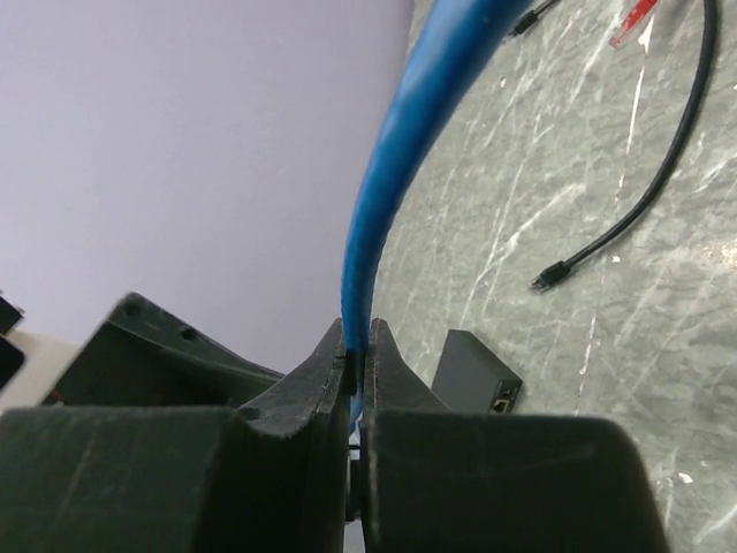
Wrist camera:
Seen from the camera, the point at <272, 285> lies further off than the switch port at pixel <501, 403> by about 15.4 in.
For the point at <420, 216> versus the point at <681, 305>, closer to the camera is the point at <681, 305>.
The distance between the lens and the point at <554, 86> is 16.1 in.
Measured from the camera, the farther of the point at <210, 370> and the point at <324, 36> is the point at <324, 36>.
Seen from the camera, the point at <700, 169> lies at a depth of 10.7 in.
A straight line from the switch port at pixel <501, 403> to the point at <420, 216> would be 12.4 in long.
